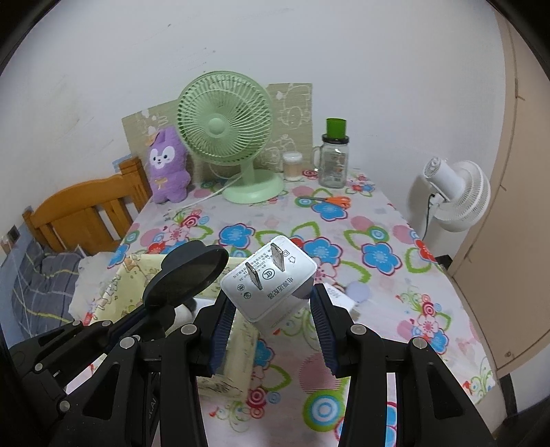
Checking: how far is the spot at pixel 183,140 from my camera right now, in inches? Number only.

16.3

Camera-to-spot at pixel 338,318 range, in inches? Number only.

3.3

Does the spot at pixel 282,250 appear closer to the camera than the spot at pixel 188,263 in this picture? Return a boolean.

True

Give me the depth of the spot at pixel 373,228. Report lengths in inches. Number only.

16.3

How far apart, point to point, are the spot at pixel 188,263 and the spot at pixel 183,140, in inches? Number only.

15.8

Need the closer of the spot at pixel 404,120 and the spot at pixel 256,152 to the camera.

spot at pixel 256,152

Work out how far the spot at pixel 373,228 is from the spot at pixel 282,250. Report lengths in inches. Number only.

15.1

